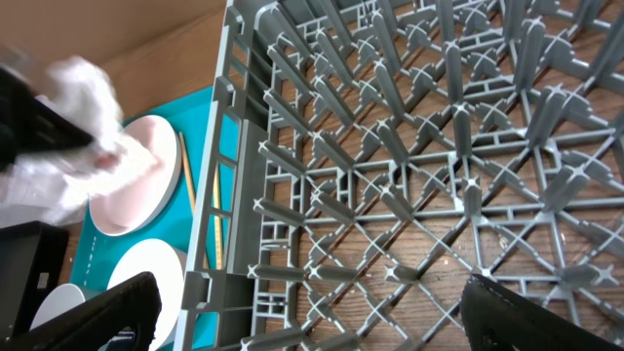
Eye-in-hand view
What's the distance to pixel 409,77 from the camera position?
about 318 mm
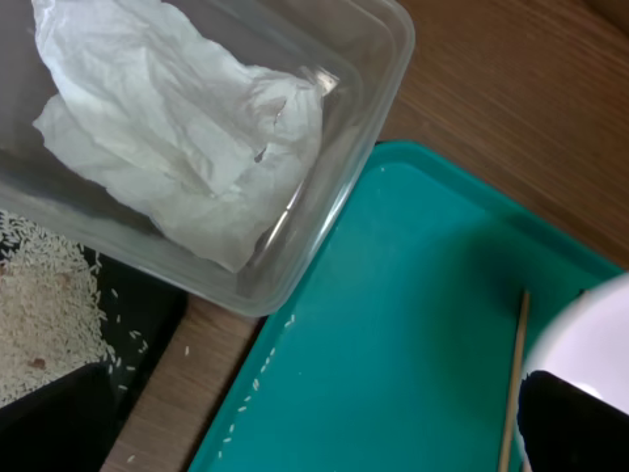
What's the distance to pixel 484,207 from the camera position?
about 354 mm
